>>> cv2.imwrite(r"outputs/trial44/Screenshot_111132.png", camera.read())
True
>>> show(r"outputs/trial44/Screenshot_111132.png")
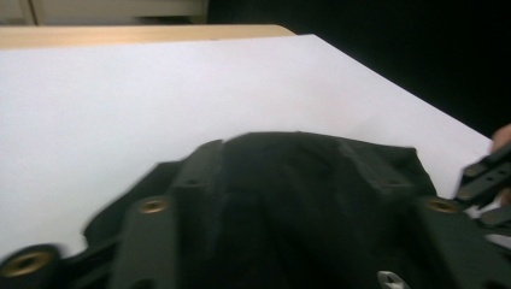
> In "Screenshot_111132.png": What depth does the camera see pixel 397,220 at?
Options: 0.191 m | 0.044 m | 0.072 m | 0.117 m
0.072 m
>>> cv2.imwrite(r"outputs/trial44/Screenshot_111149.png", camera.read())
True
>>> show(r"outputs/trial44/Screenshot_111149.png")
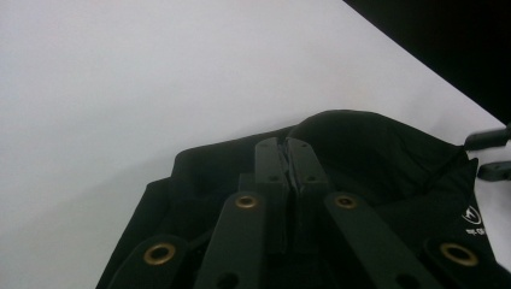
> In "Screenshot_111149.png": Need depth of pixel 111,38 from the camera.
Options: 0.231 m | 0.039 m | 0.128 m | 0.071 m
0.231 m
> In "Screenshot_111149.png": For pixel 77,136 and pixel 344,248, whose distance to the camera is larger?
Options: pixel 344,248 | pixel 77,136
pixel 77,136
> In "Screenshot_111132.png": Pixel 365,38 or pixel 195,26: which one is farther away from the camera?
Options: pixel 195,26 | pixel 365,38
pixel 365,38
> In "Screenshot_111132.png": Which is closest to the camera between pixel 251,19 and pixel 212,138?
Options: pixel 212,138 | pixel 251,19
pixel 212,138
